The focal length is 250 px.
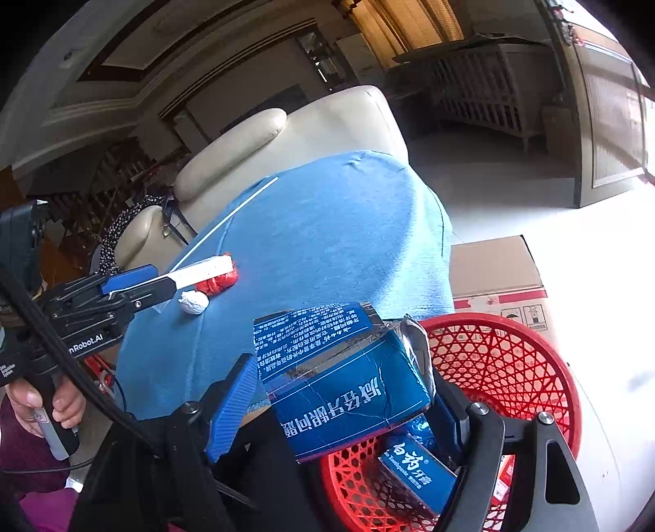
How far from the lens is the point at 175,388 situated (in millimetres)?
289

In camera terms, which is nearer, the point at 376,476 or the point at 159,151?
the point at 376,476

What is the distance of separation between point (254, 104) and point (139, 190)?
252.0cm

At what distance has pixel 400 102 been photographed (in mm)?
1927

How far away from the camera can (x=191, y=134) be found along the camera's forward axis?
359.0 centimetres

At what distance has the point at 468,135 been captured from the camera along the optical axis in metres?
1.733

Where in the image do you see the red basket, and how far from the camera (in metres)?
(511, 360), 0.209 metres

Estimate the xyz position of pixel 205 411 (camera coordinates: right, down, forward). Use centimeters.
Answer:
(-4.4, 4.3, 7.2)

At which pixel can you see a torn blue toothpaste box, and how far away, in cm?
[348, 397], 9.4 cm

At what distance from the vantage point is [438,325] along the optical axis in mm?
240

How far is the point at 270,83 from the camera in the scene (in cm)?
333.1

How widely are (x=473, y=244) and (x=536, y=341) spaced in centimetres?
30.8

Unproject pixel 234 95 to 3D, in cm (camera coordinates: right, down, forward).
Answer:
(-178.9, -353.5, 334.7)

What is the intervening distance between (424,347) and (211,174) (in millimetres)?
950

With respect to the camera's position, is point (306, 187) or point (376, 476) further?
point (306, 187)

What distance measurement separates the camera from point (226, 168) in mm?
789

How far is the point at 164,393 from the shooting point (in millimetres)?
296

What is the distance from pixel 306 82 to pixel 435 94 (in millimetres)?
2963

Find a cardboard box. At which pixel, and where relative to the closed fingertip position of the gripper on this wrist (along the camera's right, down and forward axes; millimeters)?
(495, 269), offset (293, -70, 251)

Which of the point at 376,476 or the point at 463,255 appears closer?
the point at 376,476
